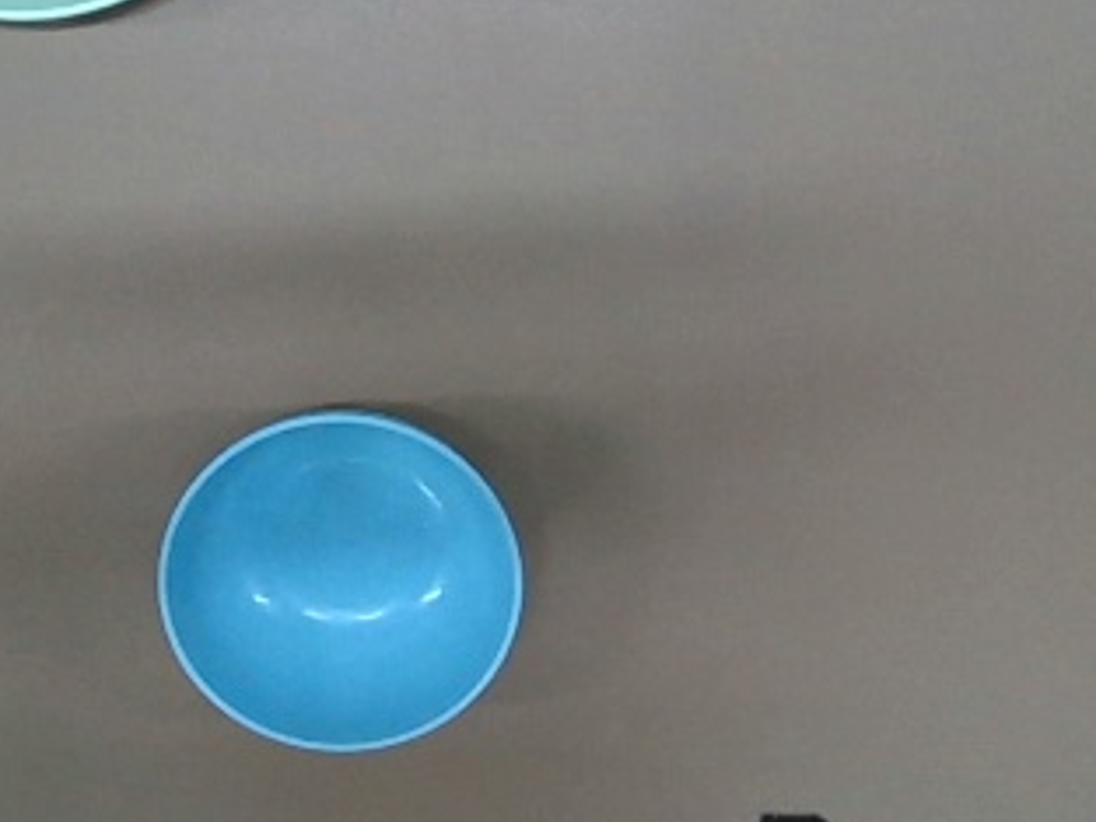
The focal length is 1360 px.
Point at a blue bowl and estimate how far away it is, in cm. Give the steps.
Pixel: (341, 568)
Edges: (183, 661), (500, 503)
Apparent span = √((500 − 183)² + (661 − 503)²) = 354 px
Real span ≈ 13.6 cm
Distance from the camera = focal length × real span / apparent span = 1360 × 13.6 / 354 = 52.2 cm
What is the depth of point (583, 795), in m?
0.583
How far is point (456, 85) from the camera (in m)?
0.505
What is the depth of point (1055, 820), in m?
0.591
